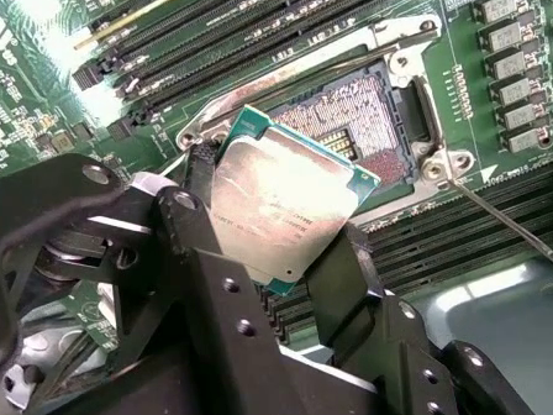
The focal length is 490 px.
- From the camera's viewpoint, is the green motherboard @ <6, 14> closer in than the spot at pixel <449, 108>? Reply YES or NO.
- YES
- Which of the spot at pixel <35, 143> and the cpu @ <279, 201> is the camera farther from? Use a full sentence.
- Measured from the camera, the farther of the spot at pixel <35, 143> and the cpu @ <279, 201> is the spot at pixel <35, 143>.
- Could you tell me how far apart the green motherboard @ <6, 14> and the cpu @ <279, 201> really are in centimeters? Use a full sentence.
- The direct distance between the green motherboard @ <6, 14> and the cpu @ <279, 201> works out to 11.4 centimeters.
- Which would the camera see as farther away: the spot at pixel <256, 259> or the spot at pixel <221, 269>? Use a full sentence.
- Checking the spot at pixel <256, 259> against the spot at pixel <221, 269>, the farther from the camera turns out to be the spot at pixel <256, 259>.
- Which one is more distant from the lens: the spot at pixel <249, 357> or the spot at pixel <135, 188>? Use a full sentence.
- Of the spot at pixel <249, 357> and the spot at pixel <135, 188>, the more remote from the camera is the spot at pixel <135, 188>.
